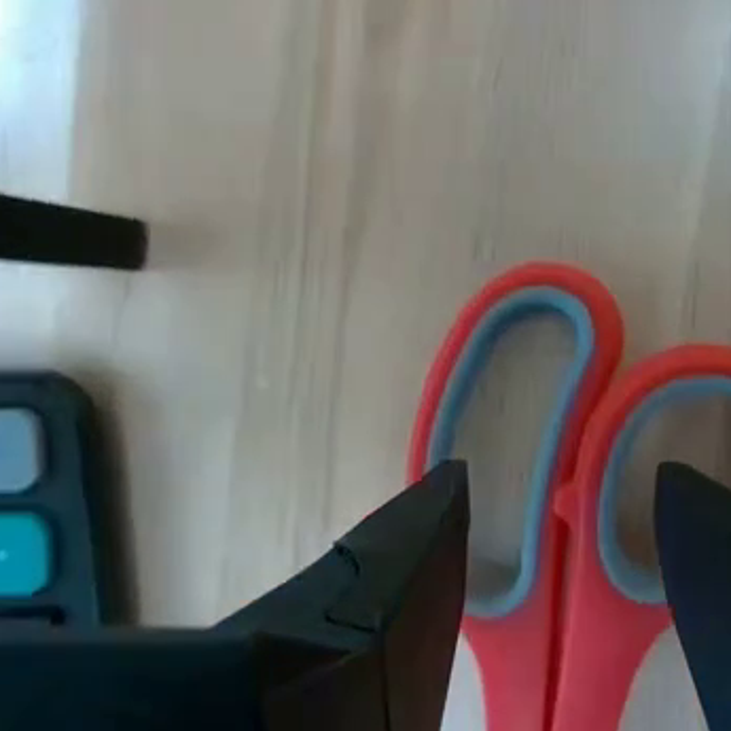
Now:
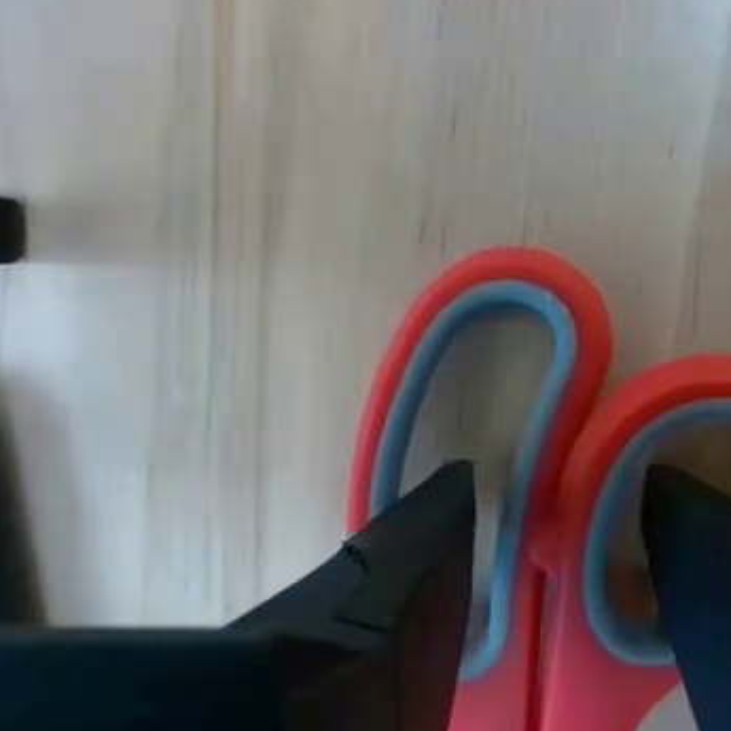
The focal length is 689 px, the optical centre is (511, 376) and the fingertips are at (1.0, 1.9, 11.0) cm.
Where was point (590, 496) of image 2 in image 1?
[608, 459]
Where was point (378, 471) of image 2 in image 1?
[433, 445]
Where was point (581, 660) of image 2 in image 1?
[596, 598]
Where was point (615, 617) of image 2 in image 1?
[625, 562]
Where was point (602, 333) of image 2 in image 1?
[616, 329]
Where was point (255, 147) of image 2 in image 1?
[341, 178]
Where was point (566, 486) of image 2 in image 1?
[589, 452]
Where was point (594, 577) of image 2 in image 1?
[606, 528]
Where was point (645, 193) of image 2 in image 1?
[654, 220]
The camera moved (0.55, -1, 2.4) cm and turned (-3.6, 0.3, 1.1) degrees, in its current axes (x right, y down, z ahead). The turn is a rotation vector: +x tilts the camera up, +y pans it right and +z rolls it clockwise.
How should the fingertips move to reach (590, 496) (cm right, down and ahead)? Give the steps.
In image 1: (608, 459)
Lens distortion: small
Corrected for the turn = (608, 459) rotated by (3.6, -0.3, -1.1) degrees = (605, 413)
Shift in y = 413 - 496 = -83 px
Pixels from centre = 413 - 376 = 37 px
Depth = (focal length * move down - pixels from centre * move ahead) / shift = (689 * (-1) - 37 * 2.4) / (-83) = (-689 - 88.8) / (-83) = -777.8 / (-83) = 9.4 cm
Right of the camera = (x - centre x) * depth / focal length = (590 - 511) * 9.4 / 689 = 1.1 cm
Down from the camera = (y - centre y) * depth / focal length = (496 - 376) * 9.4 / 689 = 1.6 cm
Offset = (right, down, depth) - fingertips = (1.1, 1.6, 9.4) - (1.0, 1.9, 11.0) = (0.1, -0.3, -1.6) cm
Would closing now pinch that exact spot? yes
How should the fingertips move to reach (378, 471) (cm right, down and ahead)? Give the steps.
In image 1: (433, 445)
Lens distortion: small
Corrected for the turn = (433, 445) rotated by (3.6, -0.3, -1.1) degrees = (431, 403)
Shift in y = 403 - 471 = -68 px
Pixels from centre = 403 - 376 = 27 px
Depth = (focal length * move down - pixels from centre * move ahead) / shift = (689 * (-1) - 27 * 2.4) / (-68) = (-689 - 64.8) / (-68) = -753.8 / (-68) = 11.1 cm
Right of the camera = (x - centre x) * depth / focal length = (378 - 511) * 11.1 / 689 = -2.1 cm
Down from the camera = (y - centre y) * depth / focal length = (471 - 376) * 11.1 / 689 = 1.5 cm
Offset = (right, down, depth) - fingertips = (-2.1, 1.5, 11.1) - (1.0, 1.9, 11.0) = (-3.1, -0.4, 0.1) cm
Would closing now pinch that exact spot? maybe
